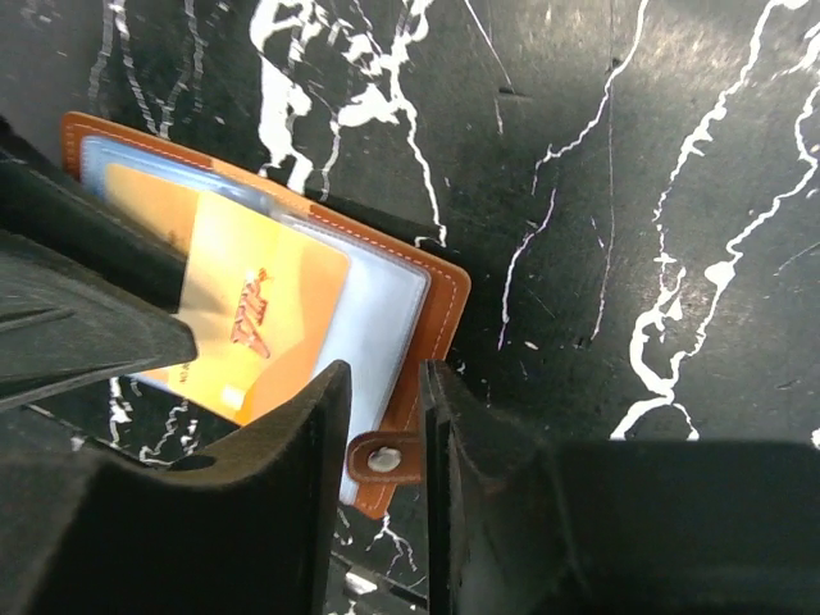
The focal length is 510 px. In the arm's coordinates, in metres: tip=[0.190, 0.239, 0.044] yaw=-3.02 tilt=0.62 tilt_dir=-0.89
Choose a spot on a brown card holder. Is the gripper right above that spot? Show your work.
Brown card holder: pixel (449, 291)
Going straight down, the gripper lands at: (401, 347)
Gap right in the image ≈ 0.012 m
Gap up in the image ≈ 0.019 m
Image right, in the arm's axes = (cos(yaw), sin(yaw)) = (cos(-3.02), sin(-3.02)) = (-0.993, -0.121)
Image up, in the arm's axes = (-sin(yaw), cos(yaw)) = (0.121, -0.993)
Move = gap right × image right + gap up × image up = 0.012 × (-0.993, -0.121) + 0.019 × (0.121, -0.993) = (-0.010, -0.020) m
Target = tip + move = (0.190, 0.239) + (-0.010, -0.020) = (0.180, 0.219) m
Distance to move = √((-0.010)² + (-0.020)²) = 0.022 m
Lined up (within 0.02 m)? 0.022 ≥ 0.02, so no
